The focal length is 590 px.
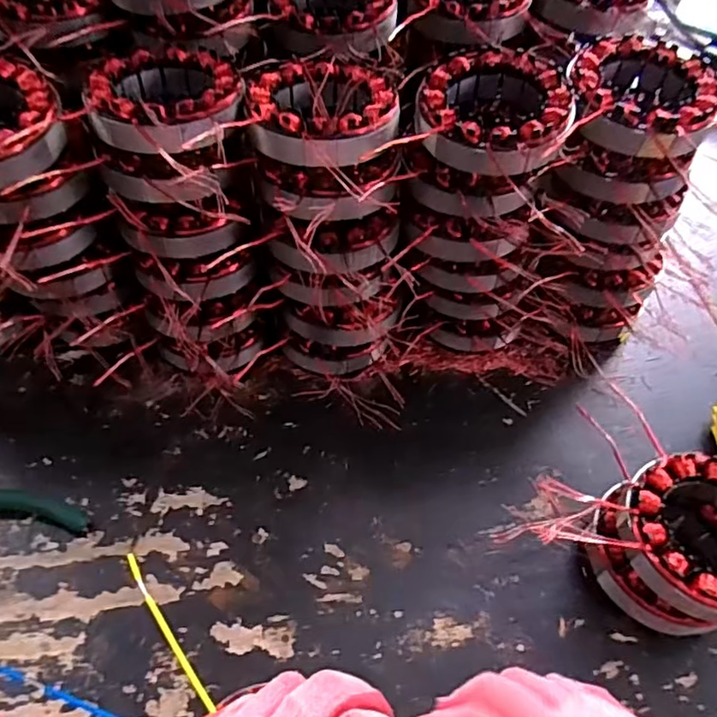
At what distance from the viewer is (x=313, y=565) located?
0.35 metres

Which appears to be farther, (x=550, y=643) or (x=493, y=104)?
(x=493, y=104)

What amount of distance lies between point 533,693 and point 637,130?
29.0 centimetres

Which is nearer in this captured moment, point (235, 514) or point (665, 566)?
point (665, 566)

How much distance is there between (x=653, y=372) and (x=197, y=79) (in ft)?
1.26

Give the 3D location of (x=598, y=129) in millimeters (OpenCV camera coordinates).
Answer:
(138, -132, 337)

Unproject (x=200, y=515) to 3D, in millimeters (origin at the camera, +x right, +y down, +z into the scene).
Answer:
(-100, 99, 371)

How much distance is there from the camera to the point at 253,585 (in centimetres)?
34.5

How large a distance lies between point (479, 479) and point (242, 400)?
174mm

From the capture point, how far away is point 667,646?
33.4 centimetres

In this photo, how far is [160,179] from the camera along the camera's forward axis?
331 mm

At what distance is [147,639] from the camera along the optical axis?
1.064ft

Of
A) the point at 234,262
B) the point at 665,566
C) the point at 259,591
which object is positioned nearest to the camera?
the point at 665,566

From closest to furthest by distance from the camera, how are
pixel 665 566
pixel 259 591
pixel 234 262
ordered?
pixel 665 566
pixel 259 591
pixel 234 262

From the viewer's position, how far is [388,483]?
39.0 cm

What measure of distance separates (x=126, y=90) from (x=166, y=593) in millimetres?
295

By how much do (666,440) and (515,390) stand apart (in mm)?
111

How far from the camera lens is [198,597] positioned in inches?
13.36

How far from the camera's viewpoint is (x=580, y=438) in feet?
1.37

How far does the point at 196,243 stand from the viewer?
362 millimetres

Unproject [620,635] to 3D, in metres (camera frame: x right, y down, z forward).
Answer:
(0.150, 0.159, 0.336)

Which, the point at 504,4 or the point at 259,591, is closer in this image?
the point at 259,591

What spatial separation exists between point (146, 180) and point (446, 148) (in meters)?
0.17
